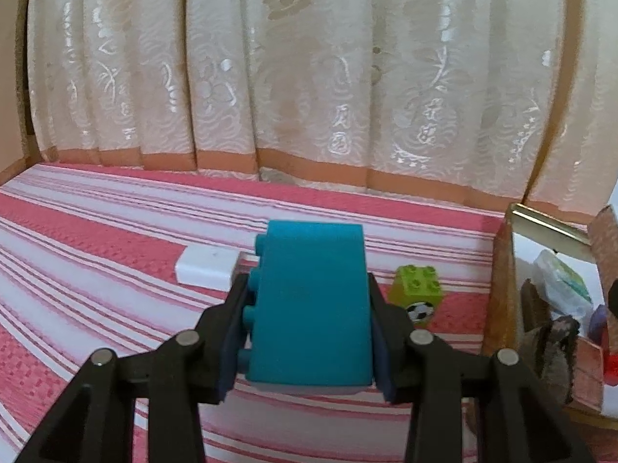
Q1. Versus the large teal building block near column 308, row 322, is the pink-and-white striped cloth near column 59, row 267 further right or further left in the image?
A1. left

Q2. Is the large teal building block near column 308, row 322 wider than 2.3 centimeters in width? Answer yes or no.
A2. Yes

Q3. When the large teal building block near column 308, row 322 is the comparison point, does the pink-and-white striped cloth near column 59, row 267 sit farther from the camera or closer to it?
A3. farther

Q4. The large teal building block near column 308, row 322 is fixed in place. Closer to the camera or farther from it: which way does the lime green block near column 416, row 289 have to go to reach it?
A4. closer

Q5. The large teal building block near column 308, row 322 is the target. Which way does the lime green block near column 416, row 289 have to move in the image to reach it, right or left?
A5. left

